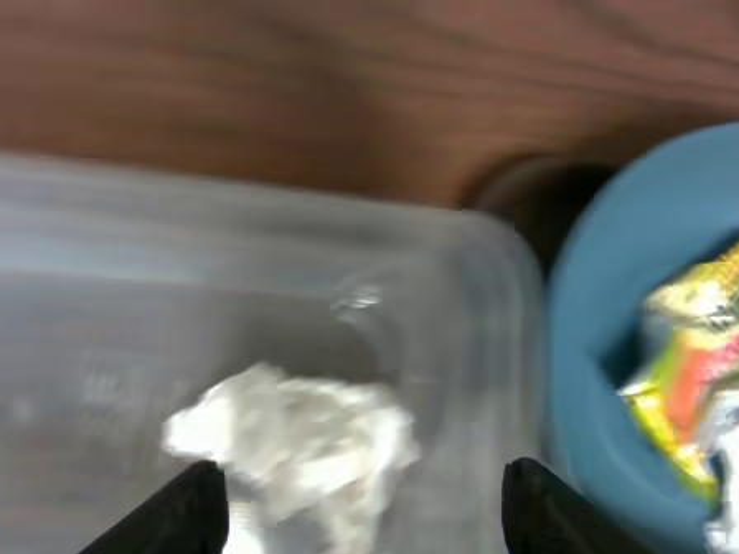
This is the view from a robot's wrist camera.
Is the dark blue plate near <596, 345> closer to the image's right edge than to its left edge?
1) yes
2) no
1
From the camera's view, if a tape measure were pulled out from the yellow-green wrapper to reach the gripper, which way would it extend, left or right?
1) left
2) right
1
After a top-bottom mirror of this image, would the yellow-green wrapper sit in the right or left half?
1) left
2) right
2
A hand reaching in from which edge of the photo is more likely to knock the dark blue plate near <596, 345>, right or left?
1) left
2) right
2
